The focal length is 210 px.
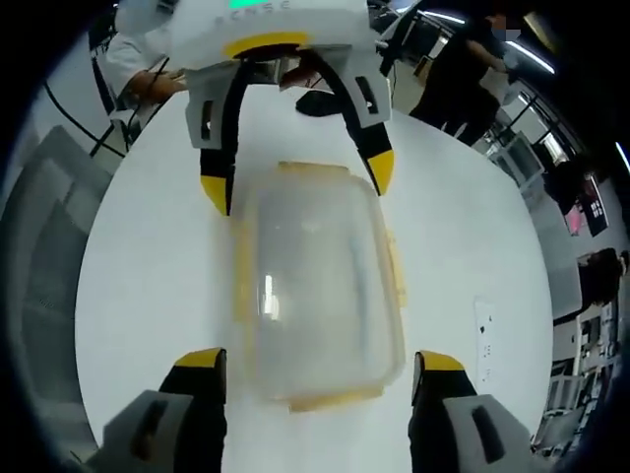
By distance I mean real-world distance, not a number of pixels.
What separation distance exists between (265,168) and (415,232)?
218 mm

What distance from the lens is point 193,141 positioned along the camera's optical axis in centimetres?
10.3

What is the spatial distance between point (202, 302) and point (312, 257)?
0.400ft

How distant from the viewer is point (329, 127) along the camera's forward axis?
0.31m

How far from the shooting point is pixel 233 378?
0.16 meters

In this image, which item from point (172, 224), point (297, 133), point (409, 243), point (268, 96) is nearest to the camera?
point (172, 224)

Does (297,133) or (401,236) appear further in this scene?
(297,133)

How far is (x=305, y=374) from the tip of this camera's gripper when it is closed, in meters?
0.08

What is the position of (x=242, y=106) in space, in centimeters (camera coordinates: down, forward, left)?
(-26.2, 29.4, 13.3)

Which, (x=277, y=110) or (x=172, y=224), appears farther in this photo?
(x=277, y=110)

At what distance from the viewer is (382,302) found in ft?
0.71

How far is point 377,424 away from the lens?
0.16 meters

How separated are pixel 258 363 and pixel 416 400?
148 mm

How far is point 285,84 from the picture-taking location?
118 millimetres

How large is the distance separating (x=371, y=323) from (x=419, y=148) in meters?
0.36

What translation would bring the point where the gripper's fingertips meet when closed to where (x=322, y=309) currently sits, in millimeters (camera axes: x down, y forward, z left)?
(2, 71, 5)

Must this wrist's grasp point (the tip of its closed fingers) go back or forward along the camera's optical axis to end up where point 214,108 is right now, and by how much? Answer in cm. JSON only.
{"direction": "back", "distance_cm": 3.8}

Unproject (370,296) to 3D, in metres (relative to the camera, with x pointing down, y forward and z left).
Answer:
(0.048, 0.215, -0.059)

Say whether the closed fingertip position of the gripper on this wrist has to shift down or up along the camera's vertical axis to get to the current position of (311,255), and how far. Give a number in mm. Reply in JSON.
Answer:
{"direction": "up", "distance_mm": 51}

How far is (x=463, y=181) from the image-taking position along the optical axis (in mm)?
356

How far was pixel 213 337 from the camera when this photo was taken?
16.7 centimetres

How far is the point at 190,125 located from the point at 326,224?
0.17 metres

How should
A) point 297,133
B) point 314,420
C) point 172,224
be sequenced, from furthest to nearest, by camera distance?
point 297,133 → point 172,224 → point 314,420

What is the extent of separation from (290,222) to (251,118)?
0.21m

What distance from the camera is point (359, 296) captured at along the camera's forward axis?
0.21 meters

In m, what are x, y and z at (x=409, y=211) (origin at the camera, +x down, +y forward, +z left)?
(-0.057, 0.275, -0.136)

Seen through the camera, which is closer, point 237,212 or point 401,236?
point 237,212
